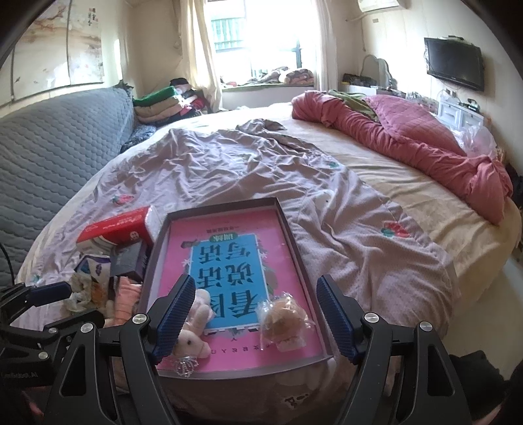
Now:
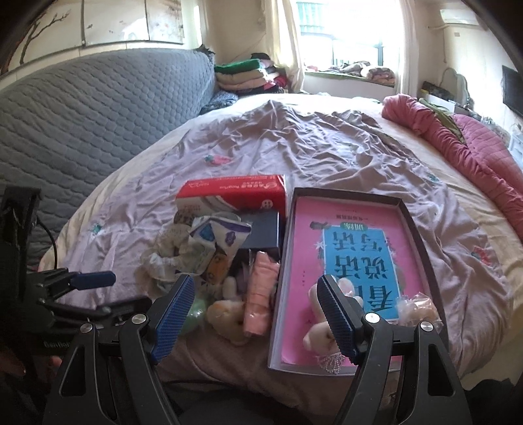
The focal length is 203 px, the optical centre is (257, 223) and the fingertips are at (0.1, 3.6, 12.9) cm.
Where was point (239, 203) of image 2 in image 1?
[115, 239]
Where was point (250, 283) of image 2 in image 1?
[115, 303]
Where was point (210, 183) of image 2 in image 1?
[97, 225]
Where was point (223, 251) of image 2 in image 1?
[95, 280]
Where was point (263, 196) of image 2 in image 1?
[130, 229]
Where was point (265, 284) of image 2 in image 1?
[126, 302]
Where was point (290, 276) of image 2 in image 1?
[158, 293]
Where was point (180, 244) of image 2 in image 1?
[83, 280]
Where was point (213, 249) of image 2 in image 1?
[90, 279]
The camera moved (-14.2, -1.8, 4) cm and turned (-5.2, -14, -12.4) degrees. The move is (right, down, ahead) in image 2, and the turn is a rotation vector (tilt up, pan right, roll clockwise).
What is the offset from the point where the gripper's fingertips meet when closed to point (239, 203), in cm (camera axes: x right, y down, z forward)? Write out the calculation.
In image 1: (115, 239)
Lens distortion: too large to triangulate
Depth ~ 30.1 cm
Right of the camera = (x - centre x) * depth / focal length = (239 - 257) * 30.1 / 203 = -2.7 cm
Down from the camera = (y - centre y) * depth / focal length = (203 - 223) * 30.1 / 203 = -3.0 cm
From the fingertips = (right, down, depth) - fingertips = (-2.7, -3.0, 30.1) - (0.1, 3.6, 12.9) = (-2.8, -6.6, 17.2) cm
Between the fingers? no
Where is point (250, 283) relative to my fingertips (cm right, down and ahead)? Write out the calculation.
In image 1: (115, 303)
Lens distortion: too large to triangulate
Depth ~ 21.7 cm
Right of the camera ~ -0.8 cm
Down from the camera ~ 6.6 cm
From the fingertips = (right, down, depth) - fingertips = (-0.8, 6.6, 21.7) - (0.1, 3.6, 12.9) = (-0.9, 3.0, 8.8) cm
Between the fingers? no
